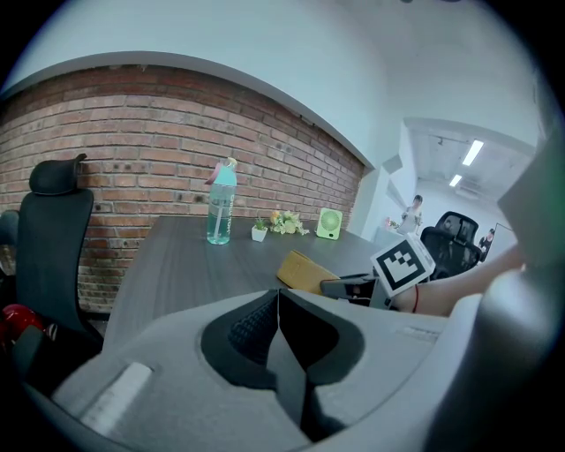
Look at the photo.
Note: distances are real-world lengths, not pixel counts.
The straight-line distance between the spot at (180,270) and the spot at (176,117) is 62.6 cm.
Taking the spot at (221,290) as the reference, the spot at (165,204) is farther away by 25.6 cm.
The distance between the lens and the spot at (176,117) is 39.8 cm.
